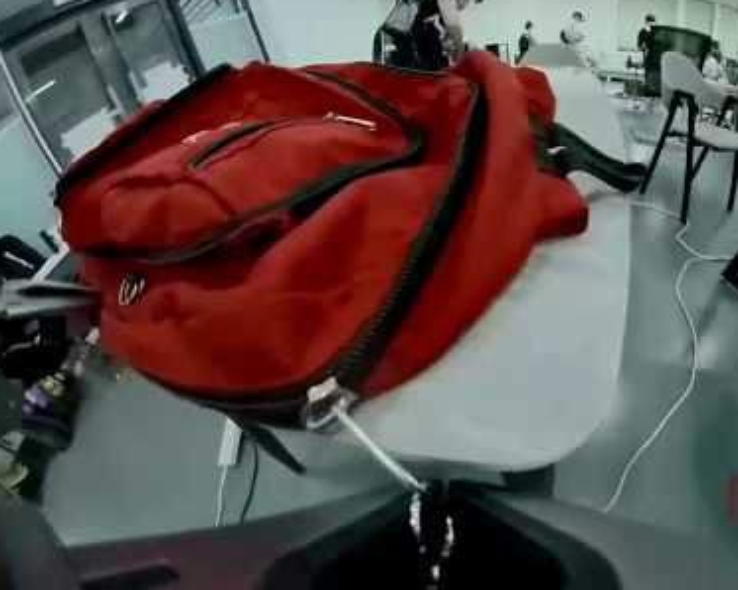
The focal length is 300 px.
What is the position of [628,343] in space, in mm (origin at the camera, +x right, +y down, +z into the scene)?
(838, 141, 736)

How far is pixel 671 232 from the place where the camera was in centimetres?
98.6

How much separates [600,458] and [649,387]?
294 millimetres

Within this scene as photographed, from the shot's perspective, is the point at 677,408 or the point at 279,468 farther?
the point at 279,468

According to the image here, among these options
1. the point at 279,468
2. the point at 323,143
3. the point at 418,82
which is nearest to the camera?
the point at 323,143

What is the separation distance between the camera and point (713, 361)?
1.810 ft

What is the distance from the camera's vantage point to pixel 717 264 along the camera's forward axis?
0.77 metres

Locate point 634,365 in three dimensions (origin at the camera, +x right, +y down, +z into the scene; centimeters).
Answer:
(81.4, 20.3, 68.0)

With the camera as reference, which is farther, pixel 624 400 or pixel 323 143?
pixel 624 400

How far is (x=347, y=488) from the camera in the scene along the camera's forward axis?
0.77m

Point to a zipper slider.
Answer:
(323,408)

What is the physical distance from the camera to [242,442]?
3.384ft

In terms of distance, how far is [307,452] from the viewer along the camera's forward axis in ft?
2.95

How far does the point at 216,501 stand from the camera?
897 millimetres

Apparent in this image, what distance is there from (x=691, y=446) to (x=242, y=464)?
143.6 centimetres

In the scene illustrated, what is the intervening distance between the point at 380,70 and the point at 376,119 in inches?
3.32

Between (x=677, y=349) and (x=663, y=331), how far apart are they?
0.08 m

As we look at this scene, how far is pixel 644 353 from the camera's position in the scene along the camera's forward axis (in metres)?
0.69
